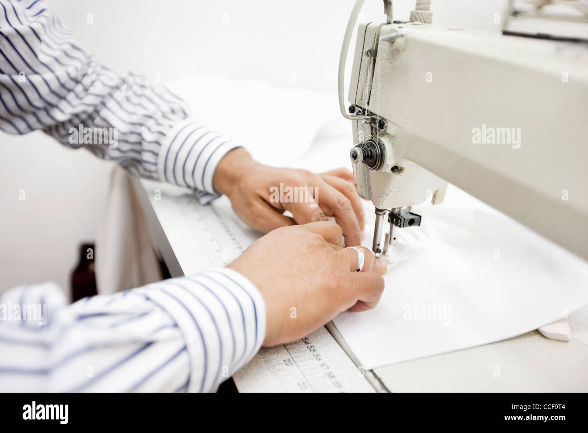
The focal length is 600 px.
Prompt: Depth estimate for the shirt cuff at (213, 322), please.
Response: 563 mm

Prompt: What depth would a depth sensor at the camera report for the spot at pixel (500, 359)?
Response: 645 mm

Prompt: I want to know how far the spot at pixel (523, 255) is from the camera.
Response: 789 mm

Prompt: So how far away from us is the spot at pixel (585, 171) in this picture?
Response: 505 mm

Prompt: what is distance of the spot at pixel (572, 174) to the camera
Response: 514 mm

